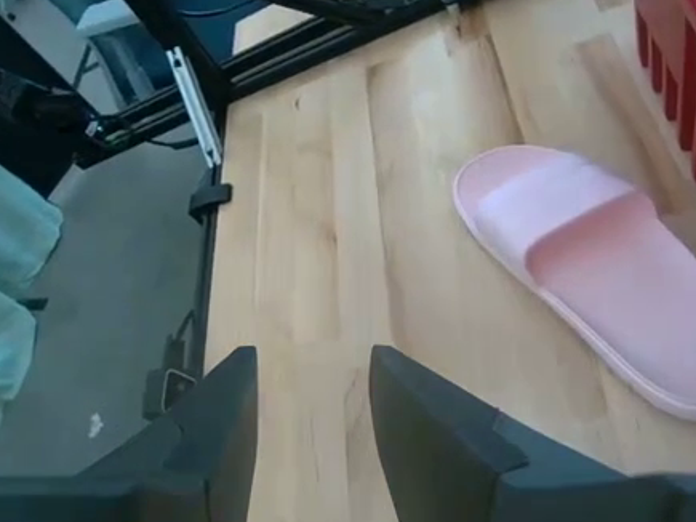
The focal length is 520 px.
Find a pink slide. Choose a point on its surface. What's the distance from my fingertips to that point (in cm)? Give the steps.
Where the fingertips would meet: pixel (321, 362), depth ~ 10.9 cm
Pink slide: pixel (565, 223), depth ~ 34.9 cm
Ahead = object depth - fingertip depth = 34.9 - 10.9 = 24.0 cm
Right of the fingertips ~ 18.8 cm
Down from the fingertips ~ -5.2 cm
Distance = sqrt(ahead**2 + right**2 + down**2) = sqrt(24.0**2 + 18.8**2 + (-5.2)**2) = 30.9 cm
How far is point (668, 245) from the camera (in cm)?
33.7
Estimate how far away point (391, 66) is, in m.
0.60
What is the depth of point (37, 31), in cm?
326.6
